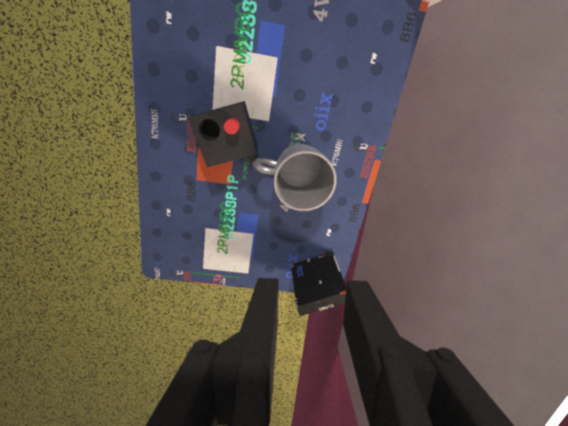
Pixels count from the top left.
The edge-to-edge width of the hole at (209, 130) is 0.028 meters.
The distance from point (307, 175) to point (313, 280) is 0.172 meters.
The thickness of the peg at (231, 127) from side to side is 0.017 meters.
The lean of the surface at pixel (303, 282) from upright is 0 degrees.
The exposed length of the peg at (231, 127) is 0.018 meters.
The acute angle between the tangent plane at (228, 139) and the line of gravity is 90 degrees.
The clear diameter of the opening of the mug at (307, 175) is 0.078 meters.
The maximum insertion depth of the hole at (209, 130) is 0.050 meters.
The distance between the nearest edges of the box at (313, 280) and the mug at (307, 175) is 0.130 meters.
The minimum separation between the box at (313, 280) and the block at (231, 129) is 0.224 meters.
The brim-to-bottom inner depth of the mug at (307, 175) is 0.078 meters.
